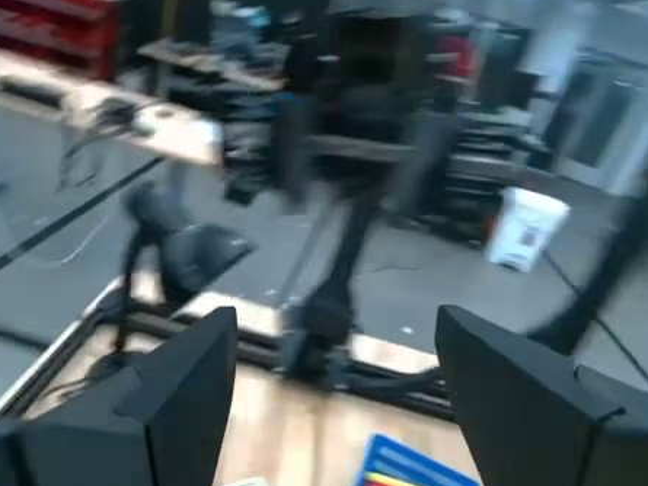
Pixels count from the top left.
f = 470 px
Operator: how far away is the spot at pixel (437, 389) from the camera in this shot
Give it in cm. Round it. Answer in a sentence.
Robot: Its depth is about 85 centimeters.
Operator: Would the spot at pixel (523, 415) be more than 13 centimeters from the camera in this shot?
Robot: no
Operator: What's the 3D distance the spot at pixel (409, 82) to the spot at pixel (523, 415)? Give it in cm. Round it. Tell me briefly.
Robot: Close to 24 centimeters.
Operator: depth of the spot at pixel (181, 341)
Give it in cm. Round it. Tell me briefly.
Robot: Maybe 8 centimeters.
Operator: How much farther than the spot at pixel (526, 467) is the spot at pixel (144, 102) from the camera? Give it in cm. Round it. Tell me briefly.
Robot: 223 centimeters behind.
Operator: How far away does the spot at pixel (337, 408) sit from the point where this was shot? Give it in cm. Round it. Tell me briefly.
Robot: Close to 76 centimeters.
